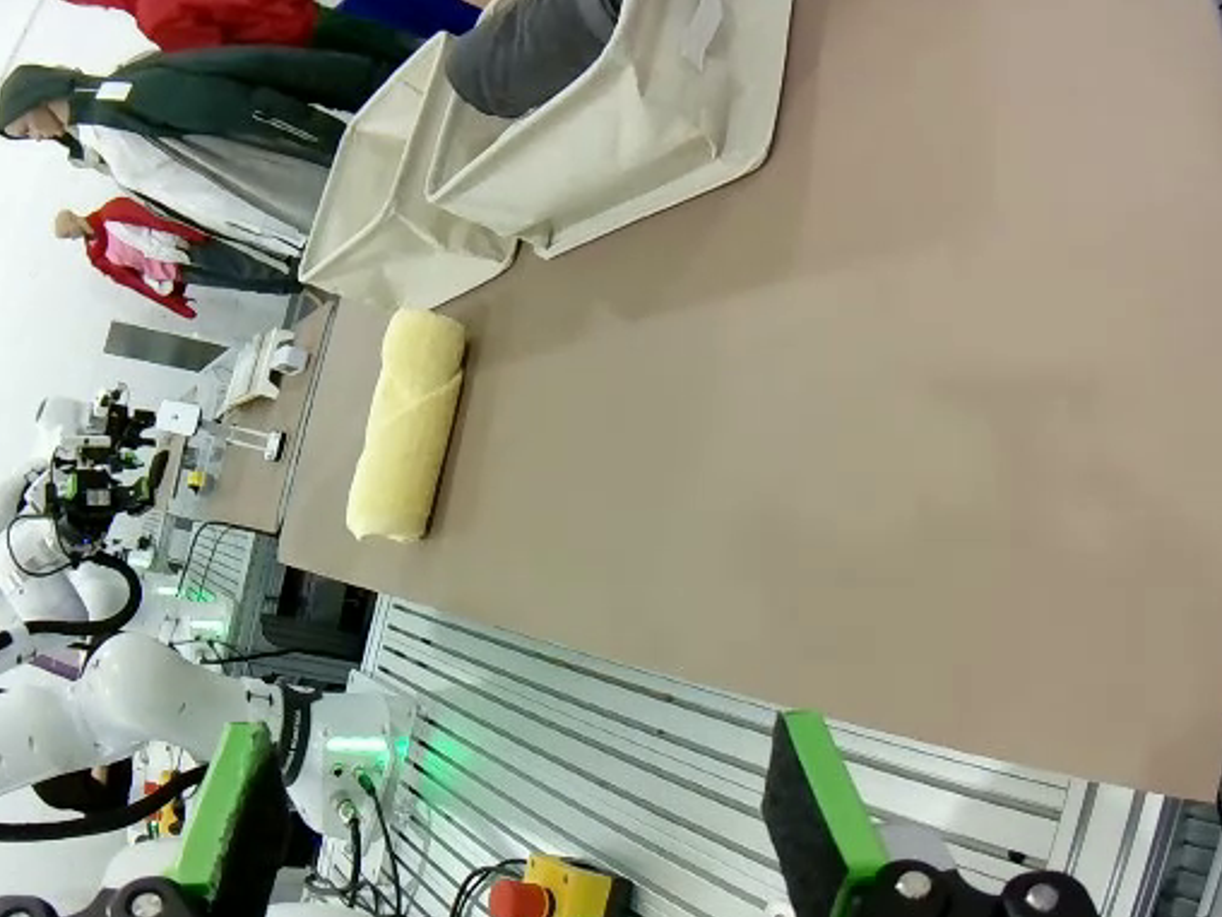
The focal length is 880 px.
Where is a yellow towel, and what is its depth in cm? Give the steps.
Location: (393, 492)
Endpoints: (383, 535), (433, 315)
Span in the image = sqrt((433 - 383)**2 + (535 - 315)**2) = 226 px
Real span ~ 21.0 cm
Depth = focal length * real span / span in the image = 880 * 21.0 / 226 = 81.8 cm
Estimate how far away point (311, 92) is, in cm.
186.1
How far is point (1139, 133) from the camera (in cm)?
29.4
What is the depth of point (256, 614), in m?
2.079
